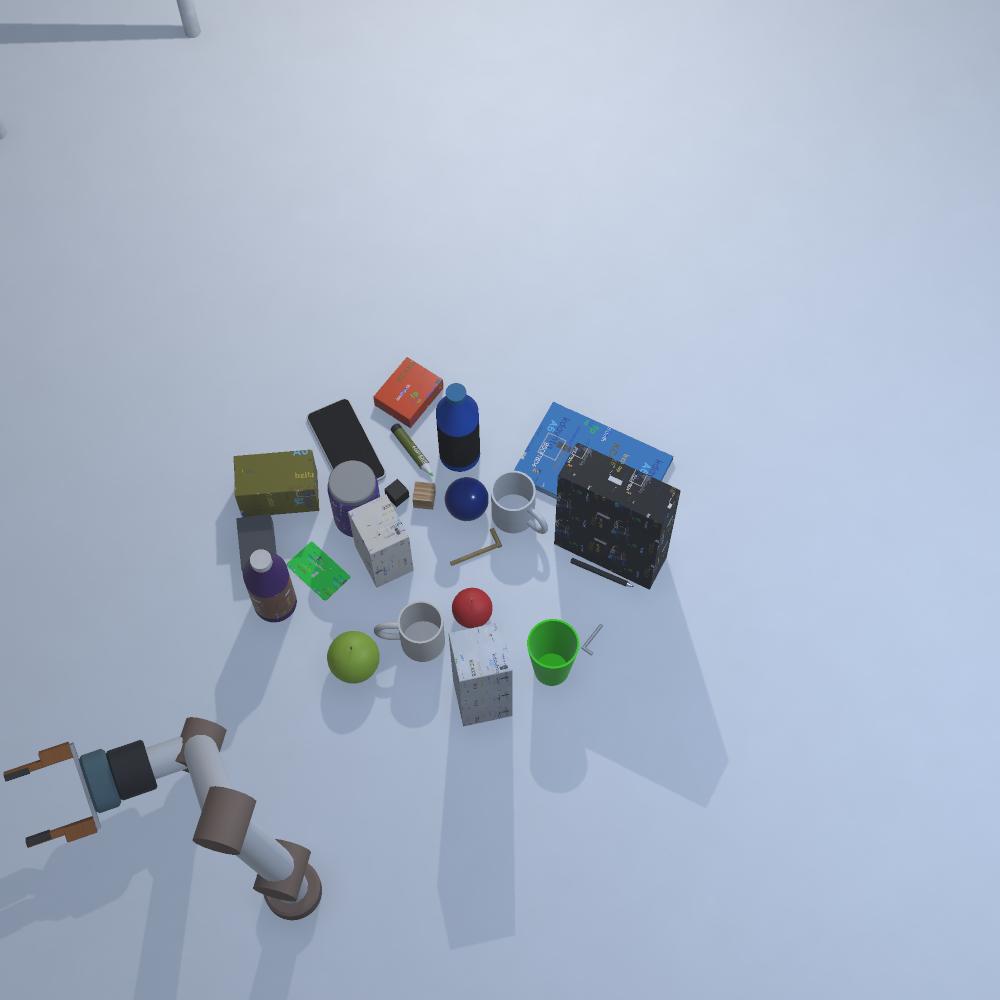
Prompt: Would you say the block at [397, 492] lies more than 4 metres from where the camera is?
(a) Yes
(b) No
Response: (b)

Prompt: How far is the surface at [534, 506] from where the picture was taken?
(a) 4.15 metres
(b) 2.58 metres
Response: (b)

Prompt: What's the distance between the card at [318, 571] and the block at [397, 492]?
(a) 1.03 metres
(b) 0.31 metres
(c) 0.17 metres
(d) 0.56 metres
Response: (c)

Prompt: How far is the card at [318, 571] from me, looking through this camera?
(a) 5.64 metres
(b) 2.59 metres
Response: (b)

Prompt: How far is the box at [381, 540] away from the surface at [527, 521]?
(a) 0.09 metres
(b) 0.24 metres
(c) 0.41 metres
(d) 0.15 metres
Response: (b)

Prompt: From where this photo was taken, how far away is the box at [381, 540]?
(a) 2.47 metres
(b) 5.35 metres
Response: (a)

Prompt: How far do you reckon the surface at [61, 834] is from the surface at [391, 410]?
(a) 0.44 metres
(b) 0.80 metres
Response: (b)

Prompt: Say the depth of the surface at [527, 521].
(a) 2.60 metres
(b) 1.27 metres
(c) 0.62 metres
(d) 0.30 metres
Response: (a)

